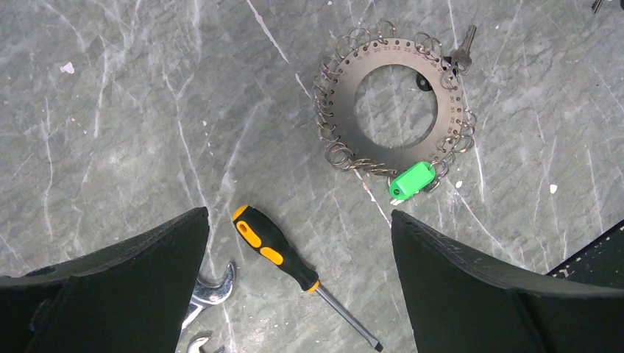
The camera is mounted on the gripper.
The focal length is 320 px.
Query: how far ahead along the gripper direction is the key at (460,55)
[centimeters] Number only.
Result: 22.6
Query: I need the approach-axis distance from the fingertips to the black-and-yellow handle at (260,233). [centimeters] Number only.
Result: 5.9
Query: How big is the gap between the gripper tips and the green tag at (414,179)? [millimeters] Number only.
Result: 192
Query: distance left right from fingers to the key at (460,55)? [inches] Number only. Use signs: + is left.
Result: -6.2
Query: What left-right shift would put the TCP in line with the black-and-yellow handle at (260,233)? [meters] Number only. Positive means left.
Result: 0.039
